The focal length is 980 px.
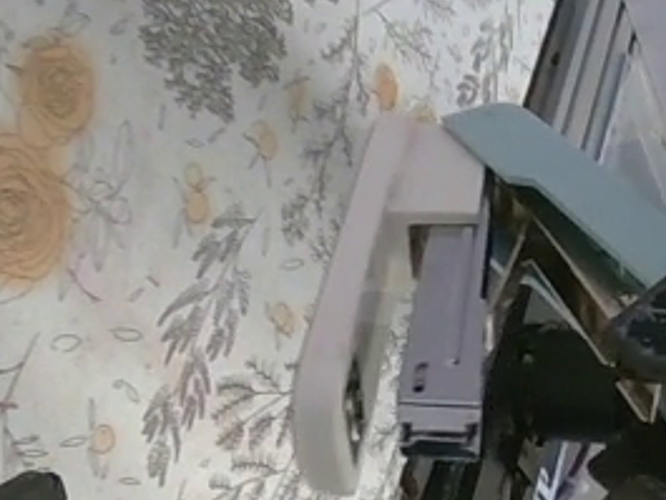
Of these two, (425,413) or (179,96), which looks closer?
(425,413)

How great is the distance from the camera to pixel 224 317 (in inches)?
14.09

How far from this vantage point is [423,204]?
205 mm

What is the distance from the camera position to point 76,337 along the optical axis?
0.303 m

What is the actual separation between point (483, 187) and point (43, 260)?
147 millimetres

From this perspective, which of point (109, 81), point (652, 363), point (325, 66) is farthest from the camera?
point (325, 66)

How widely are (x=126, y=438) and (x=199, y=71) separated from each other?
13.2 centimetres

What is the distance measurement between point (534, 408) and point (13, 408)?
317 mm

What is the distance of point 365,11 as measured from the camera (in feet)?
1.459

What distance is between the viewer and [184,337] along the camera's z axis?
0.341 m

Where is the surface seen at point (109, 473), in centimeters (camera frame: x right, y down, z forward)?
(-7.2, 7.2, 30.9)

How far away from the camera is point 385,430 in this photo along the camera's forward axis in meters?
0.440

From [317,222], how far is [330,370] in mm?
243

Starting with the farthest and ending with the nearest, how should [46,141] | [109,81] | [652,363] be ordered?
[109,81]
[46,141]
[652,363]

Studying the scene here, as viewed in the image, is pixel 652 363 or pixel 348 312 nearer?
pixel 652 363

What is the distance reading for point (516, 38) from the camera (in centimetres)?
57.0

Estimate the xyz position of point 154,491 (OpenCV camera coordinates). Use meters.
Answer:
(-0.060, 0.081, 0.324)

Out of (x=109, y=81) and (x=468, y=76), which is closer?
(x=109, y=81)

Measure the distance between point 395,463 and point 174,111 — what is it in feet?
0.647

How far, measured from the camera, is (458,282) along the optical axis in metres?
0.187

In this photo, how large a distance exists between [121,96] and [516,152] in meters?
0.156

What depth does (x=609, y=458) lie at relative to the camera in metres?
0.181

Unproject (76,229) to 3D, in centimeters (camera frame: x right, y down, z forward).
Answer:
(-7.9, -0.6, 30.6)
